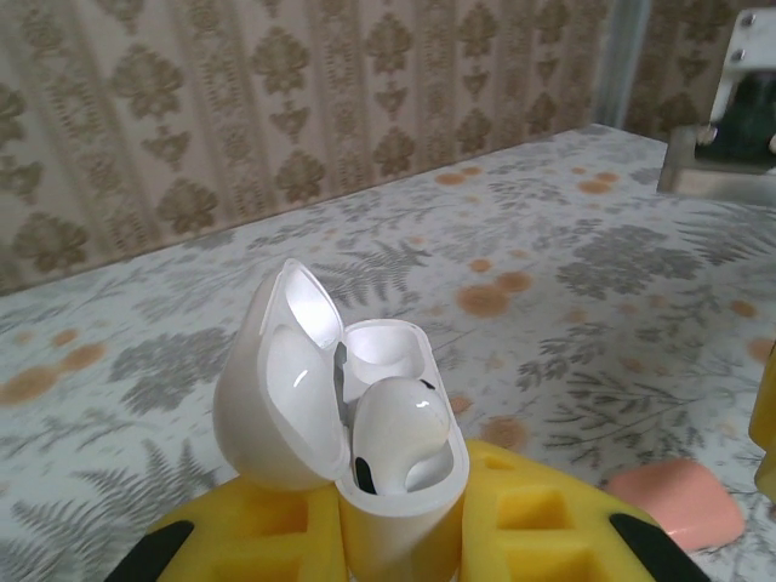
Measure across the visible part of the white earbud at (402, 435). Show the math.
True size ≈ 1.5 cm
Edge pixels: (352, 435), (448, 435)
Size in the image = 448 − 352 = 96 px
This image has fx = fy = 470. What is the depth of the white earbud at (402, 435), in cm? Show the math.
Distance from the camera = focal length × true size / size in the image = 470 × 1.5 / 96 = 7.3 cm
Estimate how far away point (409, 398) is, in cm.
7.1
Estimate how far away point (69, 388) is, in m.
0.352
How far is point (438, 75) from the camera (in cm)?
64.1
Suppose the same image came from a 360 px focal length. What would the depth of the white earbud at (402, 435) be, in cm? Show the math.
Distance from the camera = focal length × true size / size in the image = 360 × 1.5 / 96 = 5.6 cm
